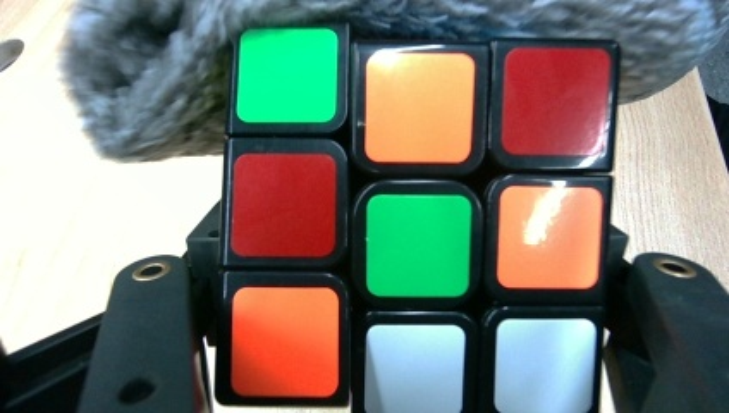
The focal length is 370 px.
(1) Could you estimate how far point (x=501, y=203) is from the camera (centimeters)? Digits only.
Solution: 6.5
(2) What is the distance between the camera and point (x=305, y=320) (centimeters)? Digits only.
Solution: 6.6
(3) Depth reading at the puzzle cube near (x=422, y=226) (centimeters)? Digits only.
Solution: 6.6
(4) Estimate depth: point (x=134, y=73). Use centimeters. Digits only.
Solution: 8.3
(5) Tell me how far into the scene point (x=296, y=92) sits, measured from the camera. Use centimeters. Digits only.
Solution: 6.6
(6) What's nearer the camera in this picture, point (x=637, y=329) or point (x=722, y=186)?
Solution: point (x=637, y=329)
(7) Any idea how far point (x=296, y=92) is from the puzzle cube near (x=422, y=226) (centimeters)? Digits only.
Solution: 3.3
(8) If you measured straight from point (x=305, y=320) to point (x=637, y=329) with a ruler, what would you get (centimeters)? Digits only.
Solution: 6.0
